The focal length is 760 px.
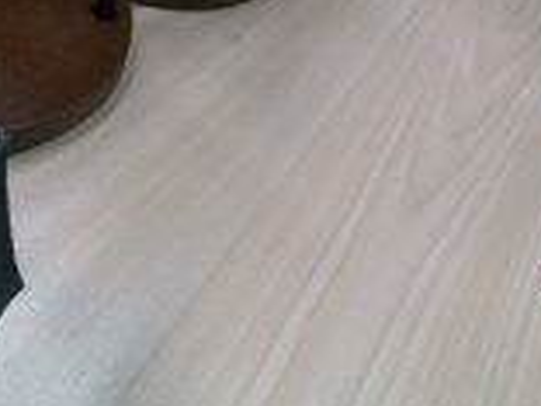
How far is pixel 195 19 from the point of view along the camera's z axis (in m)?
0.253

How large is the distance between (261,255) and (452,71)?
0.125 m

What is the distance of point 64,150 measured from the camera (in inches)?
7.95

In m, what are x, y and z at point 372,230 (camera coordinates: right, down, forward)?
(0.029, 0.007, 0.221)

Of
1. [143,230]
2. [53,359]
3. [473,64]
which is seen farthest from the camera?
[473,64]

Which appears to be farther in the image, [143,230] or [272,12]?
[272,12]

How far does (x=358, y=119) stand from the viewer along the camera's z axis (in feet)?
0.817

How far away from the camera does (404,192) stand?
23.5 cm

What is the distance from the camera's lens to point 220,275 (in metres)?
0.194

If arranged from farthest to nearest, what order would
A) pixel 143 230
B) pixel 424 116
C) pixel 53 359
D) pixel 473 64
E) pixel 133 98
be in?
pixel 473 64, pixel 424 116, pixel 133 98, pixel 143 230, pixel 53 359

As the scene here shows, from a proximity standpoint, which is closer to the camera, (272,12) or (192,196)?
(192,196)

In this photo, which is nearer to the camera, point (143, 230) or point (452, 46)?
point (143, 230)

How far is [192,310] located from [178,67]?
0.282ft

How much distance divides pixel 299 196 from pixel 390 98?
0.205ft

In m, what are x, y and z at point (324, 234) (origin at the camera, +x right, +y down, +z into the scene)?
(0.015, 0.008, 0.214)

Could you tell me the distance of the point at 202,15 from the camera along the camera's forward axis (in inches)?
10.10

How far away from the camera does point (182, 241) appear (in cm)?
19.7

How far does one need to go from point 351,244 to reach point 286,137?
41mm

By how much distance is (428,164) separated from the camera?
246 millimetres

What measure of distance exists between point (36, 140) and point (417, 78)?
0.143 metres

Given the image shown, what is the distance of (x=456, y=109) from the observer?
0.270 meters

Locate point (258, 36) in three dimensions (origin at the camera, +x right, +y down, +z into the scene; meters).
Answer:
(-0.004, -0.058, 0.260)
